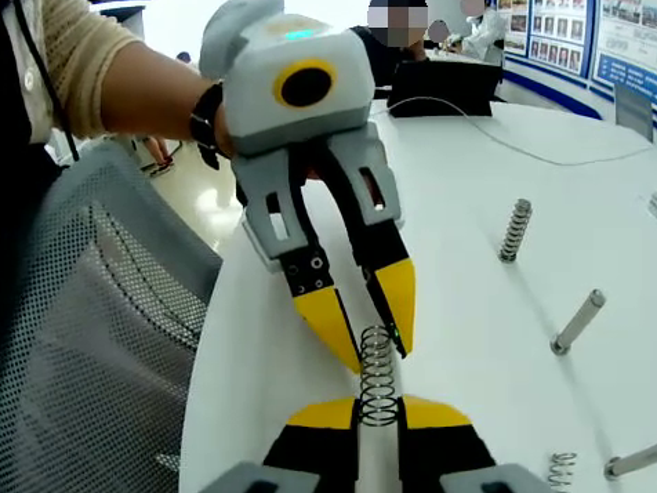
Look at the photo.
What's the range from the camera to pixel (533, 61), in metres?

~2.204 m

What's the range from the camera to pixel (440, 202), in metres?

~0.290 m

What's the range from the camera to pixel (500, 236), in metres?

~0.238 m

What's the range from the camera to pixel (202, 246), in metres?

~0.259 m

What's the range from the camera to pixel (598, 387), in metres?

~0.113 m

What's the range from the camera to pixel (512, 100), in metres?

~2.888 m

